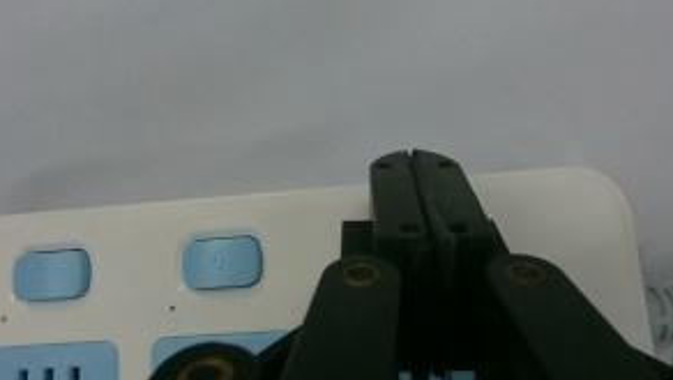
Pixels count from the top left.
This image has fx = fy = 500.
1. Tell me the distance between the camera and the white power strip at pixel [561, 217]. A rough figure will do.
Roughly 11 centimeters
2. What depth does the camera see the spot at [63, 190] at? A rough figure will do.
Roughly 16 centimeters
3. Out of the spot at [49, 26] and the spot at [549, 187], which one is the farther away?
The spot at [49, 26]
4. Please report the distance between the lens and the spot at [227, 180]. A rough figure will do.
Roughly 15 centimeters
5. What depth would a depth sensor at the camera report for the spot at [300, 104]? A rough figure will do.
Roughly 15 centimeters
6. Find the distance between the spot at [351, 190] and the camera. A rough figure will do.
Roughly 12 centimeters
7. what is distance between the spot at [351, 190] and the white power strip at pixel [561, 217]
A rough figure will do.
Roughly 5 centimeters
